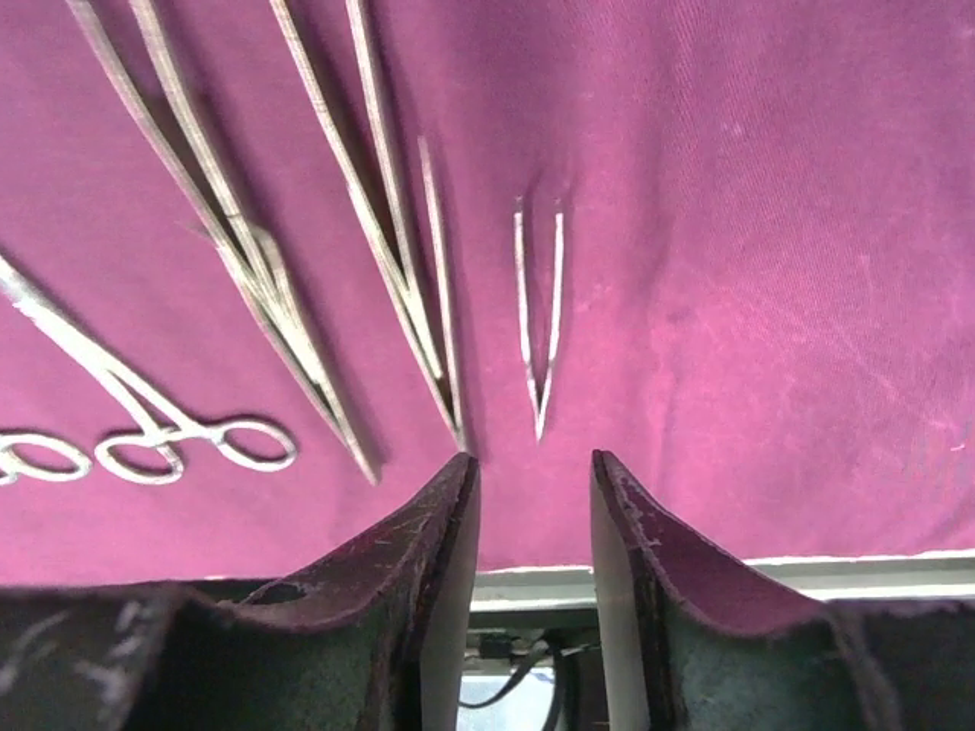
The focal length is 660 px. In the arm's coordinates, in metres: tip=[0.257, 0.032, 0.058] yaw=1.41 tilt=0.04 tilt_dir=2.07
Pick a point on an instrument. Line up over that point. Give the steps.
Instrument: pixel (122, 381)
Spot straight below the gripper: (531, 321)
Offset right in the picture ≈ -0.122 m
Offset up in the picture ≈ -0.023 m
Picture right, in the arm's axes = (cos(yaw), sin(yaw)) = (cos(1.41), sin(1.41)) = (0.160, 0.987)
Picture up, in the arm's axes = (-sin(yaw), cos(yaw)) = (-0.987, 0.160)
Move = offset right × picture right + offset up × picture up = -0.122 × (0.160, 0.987) + (-0.023) × (-0.987, 0.160) = (0.003, -0.124) m
Target = tip + move = (0.257, 0.032) + (0.003, -0.124) = (0.260, -0.092) m
Length of the move = √(0.003² + (-0.124)²) = 0.124 m
Lined up before moving (within 0.02 m)? 0.124 ≥ 0.02, so no
